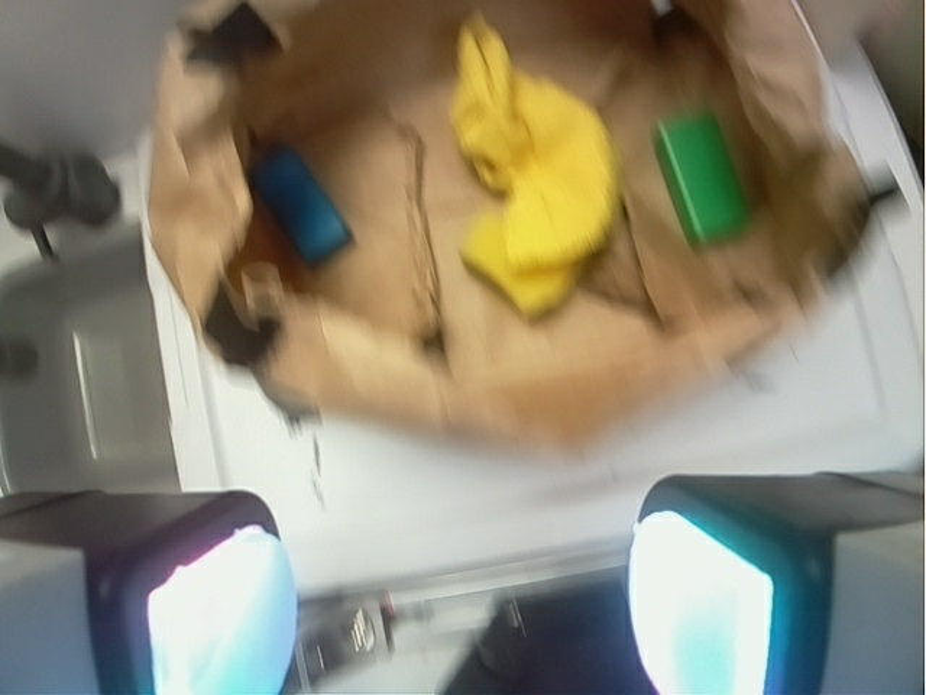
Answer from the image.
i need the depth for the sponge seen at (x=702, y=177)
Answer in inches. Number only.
9.0
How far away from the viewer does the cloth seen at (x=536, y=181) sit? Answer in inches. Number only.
9.6
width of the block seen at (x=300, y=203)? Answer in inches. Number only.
1.2
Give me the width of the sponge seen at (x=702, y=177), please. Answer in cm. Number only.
3.3
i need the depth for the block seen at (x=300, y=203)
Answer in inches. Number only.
10.2
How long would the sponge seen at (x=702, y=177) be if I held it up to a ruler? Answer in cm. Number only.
6.6
